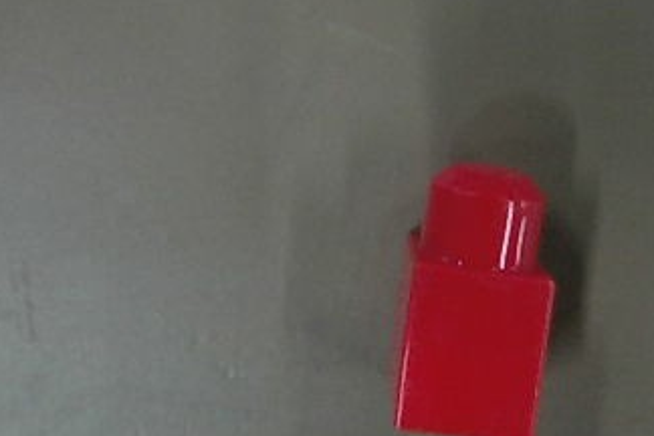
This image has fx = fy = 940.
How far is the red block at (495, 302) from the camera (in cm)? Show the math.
Real size: about 3.0 cm
Opposite edges: (409, 295), (550, 308)
Apparent size = sqrt((550 - 409)^2 + (308 - 295)^2) = 142 px
Depth = focal length * real size / apparent size = 940 * 3.0 / 142 = 19.9 cm
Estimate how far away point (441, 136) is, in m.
0.228
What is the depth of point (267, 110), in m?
0.225
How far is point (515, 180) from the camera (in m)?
0.217
